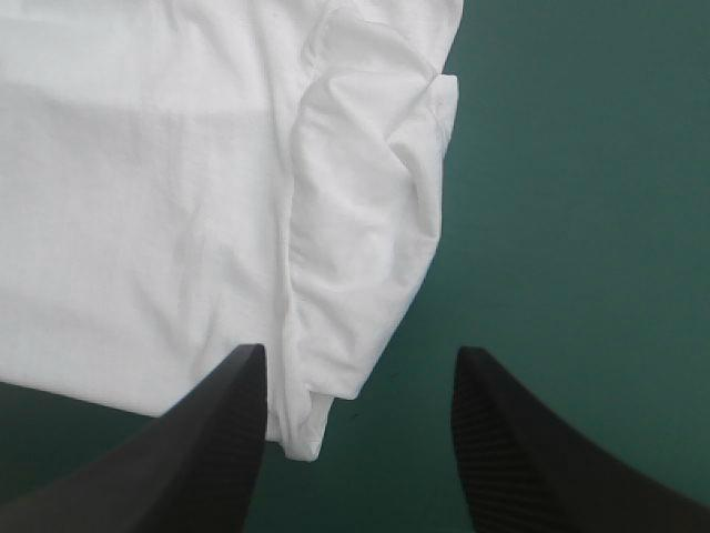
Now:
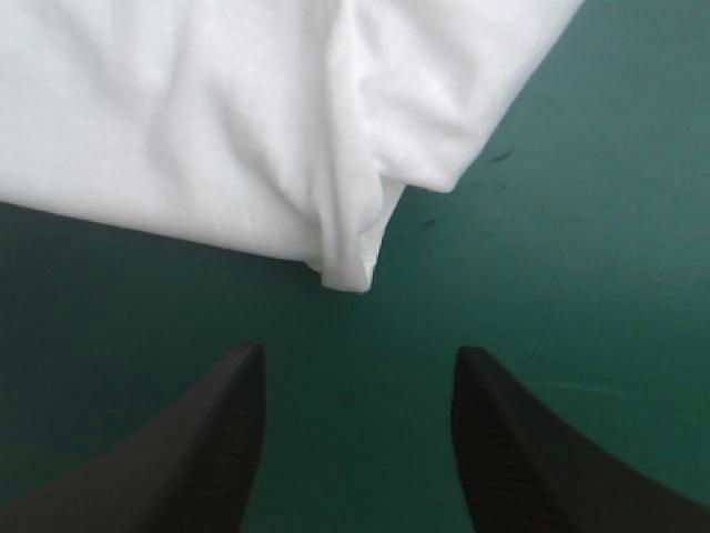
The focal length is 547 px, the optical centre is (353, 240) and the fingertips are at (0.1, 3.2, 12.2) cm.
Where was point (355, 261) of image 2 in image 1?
[299, 442]
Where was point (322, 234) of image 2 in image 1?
[280, 426]
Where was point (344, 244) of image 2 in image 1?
[291, 432]
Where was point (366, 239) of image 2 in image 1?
[305, 428]
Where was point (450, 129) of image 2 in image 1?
[347, 366]
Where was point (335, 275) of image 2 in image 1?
[289, 451]
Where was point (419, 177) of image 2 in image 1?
[334, 391]
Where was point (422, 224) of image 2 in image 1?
[349, 417]
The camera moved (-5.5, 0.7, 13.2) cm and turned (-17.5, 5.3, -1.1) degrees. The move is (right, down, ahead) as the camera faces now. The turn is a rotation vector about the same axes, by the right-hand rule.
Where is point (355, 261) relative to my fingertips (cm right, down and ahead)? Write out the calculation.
Same point in image 1: (299, 442)
Lens distortion: small
Corrected for the turn = (299, 442) rotated by (17.5, -5.3, 1.1) degrees = (250, 266)
Disparity in x = 250 - 355 = -105 px
Pixels from centre = 250 - 353 = -103 px
Depth = (focal length · move right - pixels from centre · move ahead) / disparity = (547 · (-5.5) - (-103) · 13.2) / (-105) = (-3008.5 - (-1359.6)) / (-105) = -1648.9 / (-105) = 15.7 cm
Right of the camera = (x - centre x) · depth / focal length = (355 - 353) · 15.7 / 547 = 0.1 cm
Down from the camera = (y - centre y) · depth / focal length = (261 - 240) · 15.7 / 547 = 0.6 cm
Offset = (right, down, depth) - fingertips = (0.1, 0.6, 15.7) - (0.1, 3.2, 12.2) = (0.0, -2.6, 3.5) cm
Between the fingers? no
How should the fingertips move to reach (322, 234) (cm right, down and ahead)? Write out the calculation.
Same point in image 1: (280, 426)
Lens distortion: small
Corrected for the turn = (280, 426) rotated by (17.5, -5.3, 1.1) degrees = (231, 252)
Disparity in x = 231 - 322 = -91 px
Pixels from centre = 231 - 353 = -122 px
Depth = (focal length · move right - pixels from centre · move ahead) / disparity = (547 · (-5.5) - (-122) · 13.2) / (-91) = (-3008.5 - (-1610.4)) / (-91) = -1398.1 / (-91) = 15.4 cm
Right of the camera = (x - centre x) · depth / focal length = (322 - 353) · 15.4 / 547 = -0.9 cm
Down from the camera = (y - centre y) · depth / focal length = (234 - 240) · 15.4 / 547 = -0.2 cm
Offset = (right, down, depth) - fingertips = (-0.9, -0.2, 15.4) - (0.1, 3.2, 12.2) = (-1.0, -3.4, 3.2) cm
Between the fingers? no
